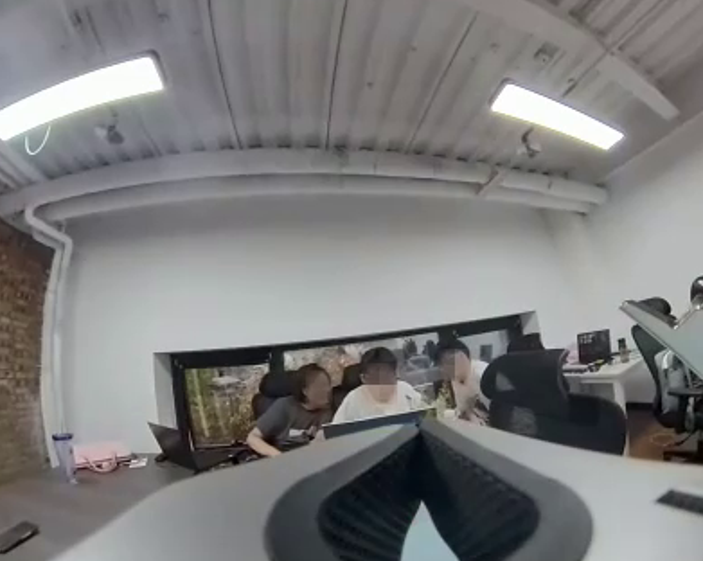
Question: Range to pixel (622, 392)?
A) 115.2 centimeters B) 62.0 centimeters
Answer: A) 115.2 centimeters

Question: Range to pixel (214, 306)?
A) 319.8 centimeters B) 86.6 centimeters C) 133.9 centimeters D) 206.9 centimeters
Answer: D) 206.9 centimeters

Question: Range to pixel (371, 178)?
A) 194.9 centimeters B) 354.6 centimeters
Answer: A) 194.9 centimeters

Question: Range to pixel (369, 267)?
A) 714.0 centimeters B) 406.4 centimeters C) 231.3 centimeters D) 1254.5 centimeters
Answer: C) 231.3 centimeters

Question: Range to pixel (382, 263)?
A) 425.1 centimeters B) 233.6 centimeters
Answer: B) 233.6 centimeters

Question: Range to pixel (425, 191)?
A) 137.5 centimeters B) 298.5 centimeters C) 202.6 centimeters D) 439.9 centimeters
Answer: C) 202.6 centimeters

